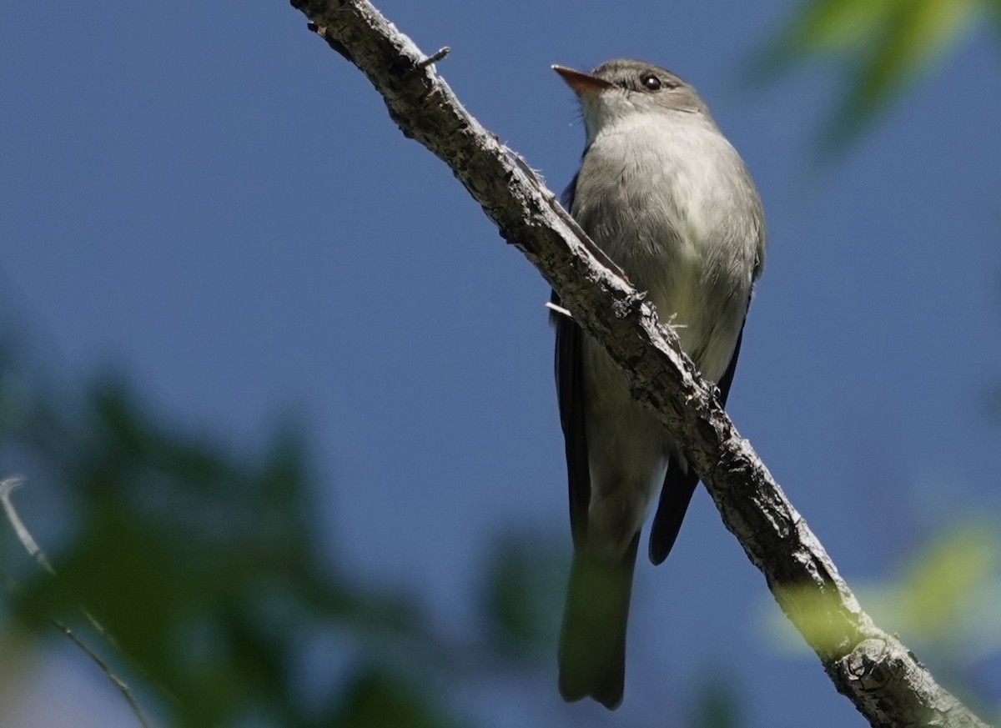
- Give me the width of the small gray bird near column 692, row 290, please. In cm, please.
- I'd say 3.7 cm.
- What's the depth of the small gray bird near column 692, row 290 in this frame? In cm, please.
- Estimated at 36.7 cm.
